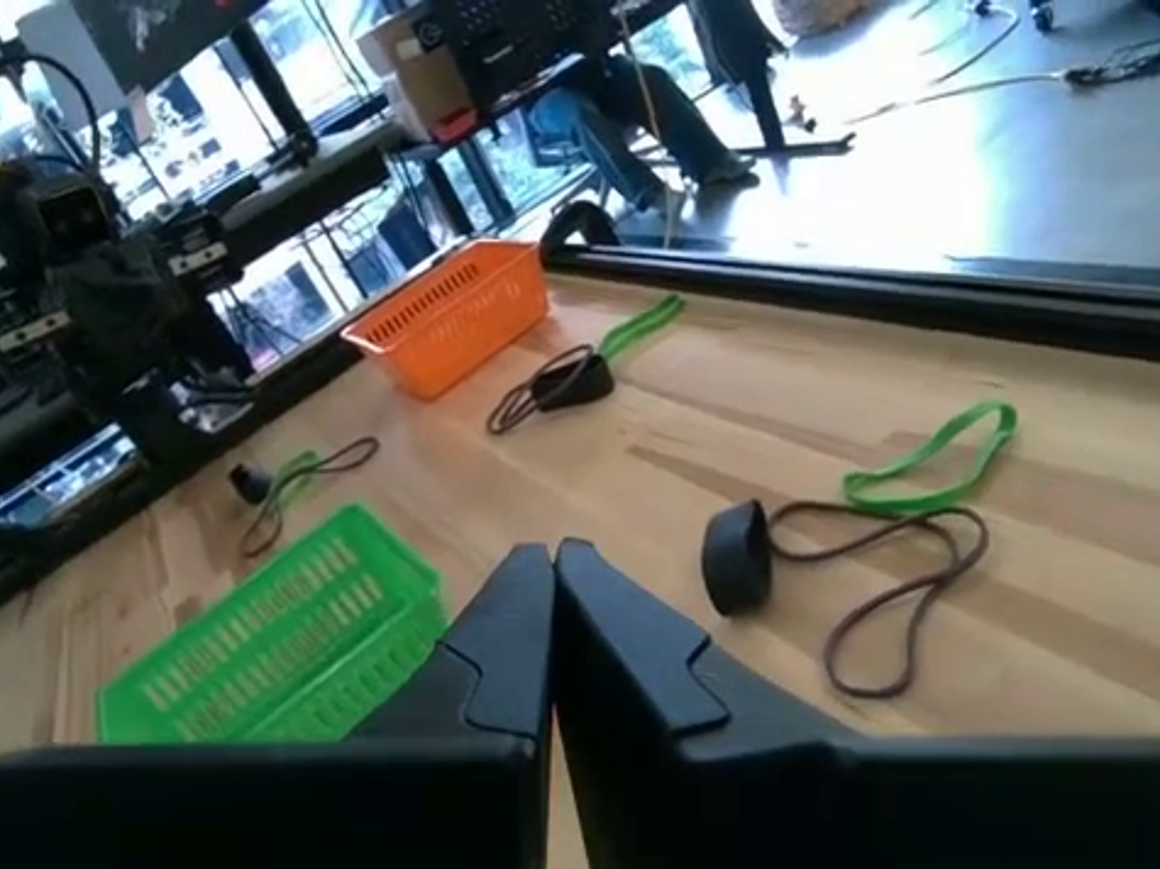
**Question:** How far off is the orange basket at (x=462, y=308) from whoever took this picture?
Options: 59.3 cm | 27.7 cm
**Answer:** 59.3 cm

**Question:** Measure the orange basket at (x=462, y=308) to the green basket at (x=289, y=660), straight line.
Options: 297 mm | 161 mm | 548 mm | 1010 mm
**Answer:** 297 mm

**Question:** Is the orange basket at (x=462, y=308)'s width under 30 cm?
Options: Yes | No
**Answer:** Yes

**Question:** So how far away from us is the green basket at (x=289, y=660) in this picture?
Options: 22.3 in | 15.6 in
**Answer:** 15.6 in

